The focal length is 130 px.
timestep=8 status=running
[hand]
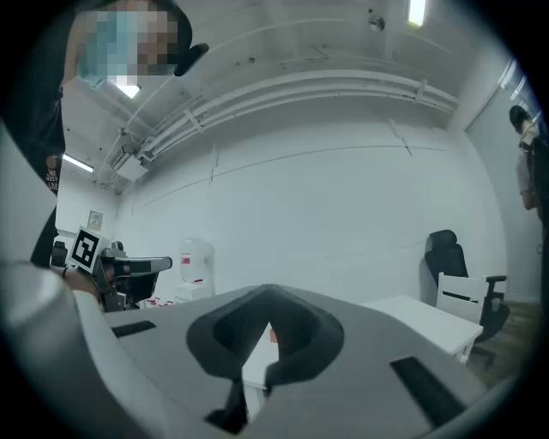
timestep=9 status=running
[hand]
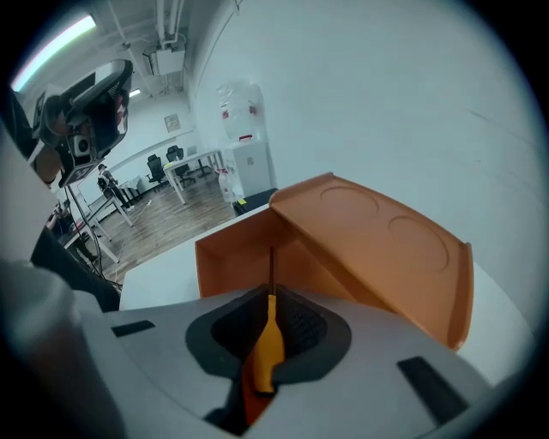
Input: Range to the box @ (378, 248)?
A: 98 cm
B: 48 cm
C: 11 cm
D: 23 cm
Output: C
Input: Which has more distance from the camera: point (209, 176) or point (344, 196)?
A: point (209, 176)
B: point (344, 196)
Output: A
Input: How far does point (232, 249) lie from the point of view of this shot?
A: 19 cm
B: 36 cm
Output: A
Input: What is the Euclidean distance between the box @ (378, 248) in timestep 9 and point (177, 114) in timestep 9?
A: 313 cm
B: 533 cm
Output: B
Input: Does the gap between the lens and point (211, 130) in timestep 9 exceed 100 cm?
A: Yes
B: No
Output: A
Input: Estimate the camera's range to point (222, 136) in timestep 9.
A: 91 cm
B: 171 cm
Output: B
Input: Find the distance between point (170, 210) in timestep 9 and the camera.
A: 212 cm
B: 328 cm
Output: A
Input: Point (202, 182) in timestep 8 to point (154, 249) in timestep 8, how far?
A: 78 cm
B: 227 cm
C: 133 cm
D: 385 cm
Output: C
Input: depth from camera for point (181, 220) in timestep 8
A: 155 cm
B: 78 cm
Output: A
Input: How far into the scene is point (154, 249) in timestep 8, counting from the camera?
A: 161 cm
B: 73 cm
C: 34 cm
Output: A
